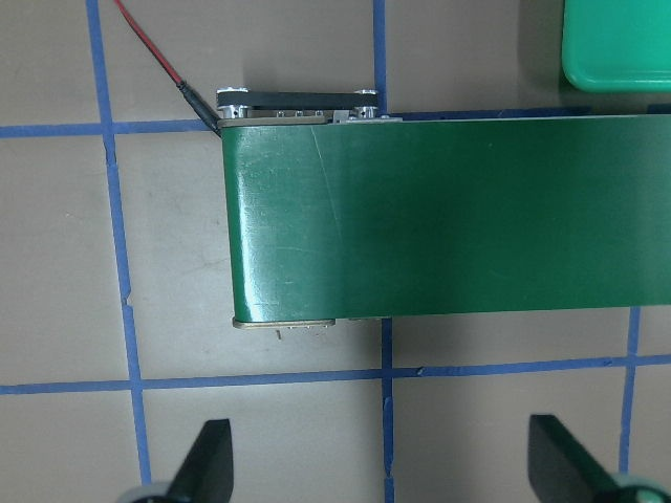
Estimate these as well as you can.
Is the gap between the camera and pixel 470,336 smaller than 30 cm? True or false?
false
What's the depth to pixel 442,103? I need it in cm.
43
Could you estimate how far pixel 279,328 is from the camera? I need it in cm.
46
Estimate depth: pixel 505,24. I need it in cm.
42
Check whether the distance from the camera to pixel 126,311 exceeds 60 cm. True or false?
false
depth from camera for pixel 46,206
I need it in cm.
43
